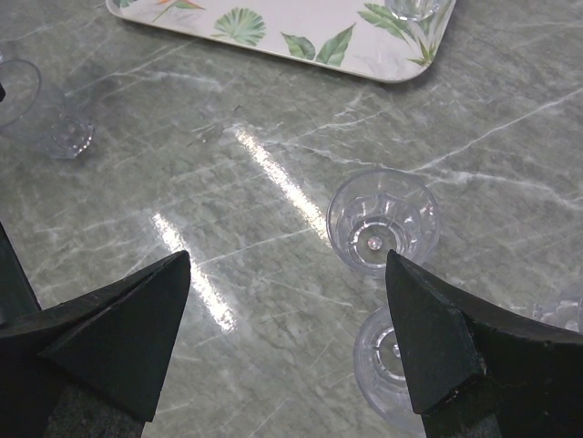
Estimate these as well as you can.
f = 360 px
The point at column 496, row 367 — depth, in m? 0.064
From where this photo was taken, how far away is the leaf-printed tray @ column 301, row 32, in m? 0.431
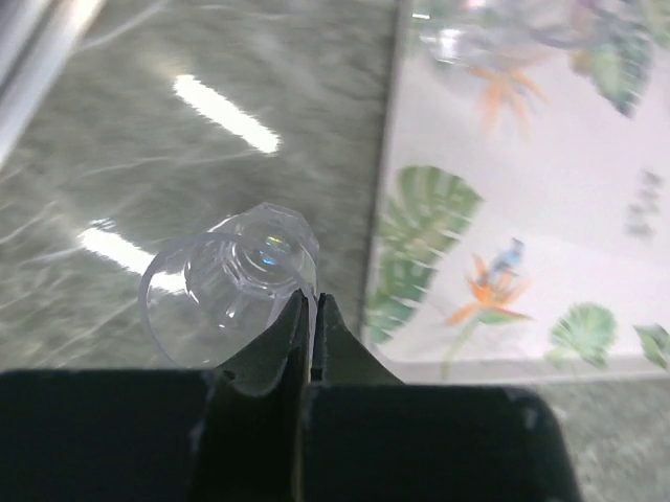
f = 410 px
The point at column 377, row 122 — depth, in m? 0.267
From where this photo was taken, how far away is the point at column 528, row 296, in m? 0.323
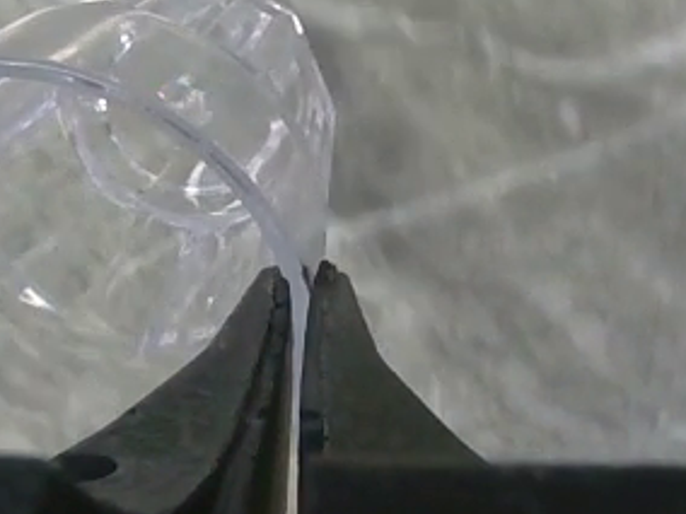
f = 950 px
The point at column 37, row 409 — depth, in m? 0.320
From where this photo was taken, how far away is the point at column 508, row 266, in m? 0.280
